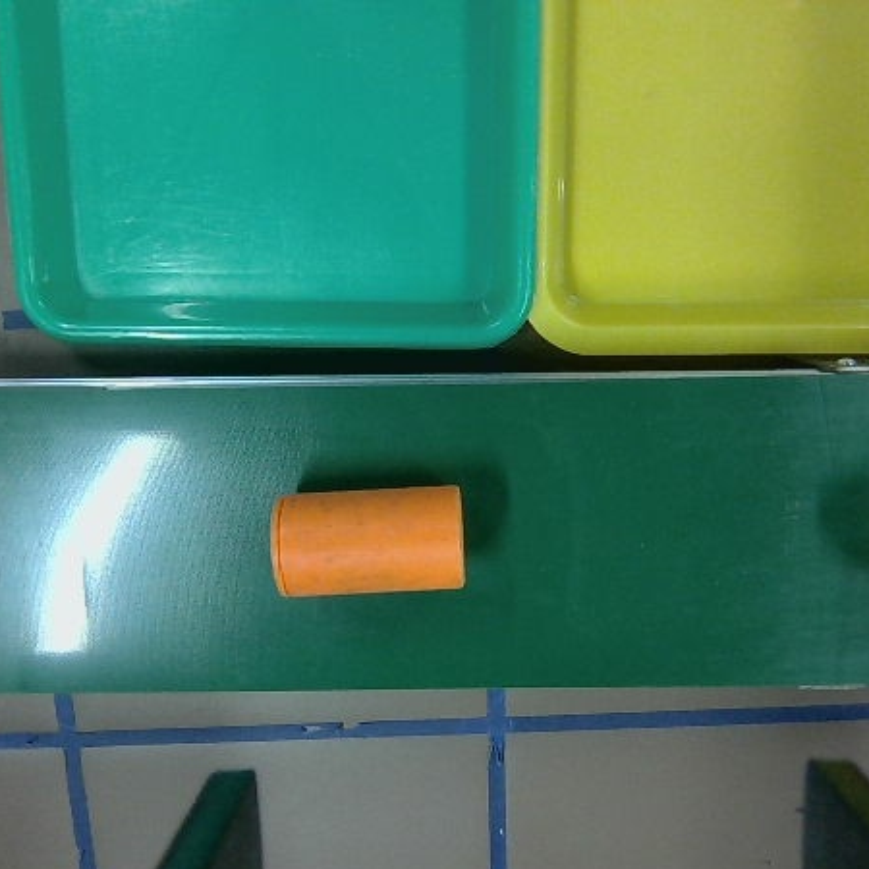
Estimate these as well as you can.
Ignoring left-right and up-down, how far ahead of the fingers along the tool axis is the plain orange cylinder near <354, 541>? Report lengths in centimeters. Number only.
23

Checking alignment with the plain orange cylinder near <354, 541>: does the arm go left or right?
left

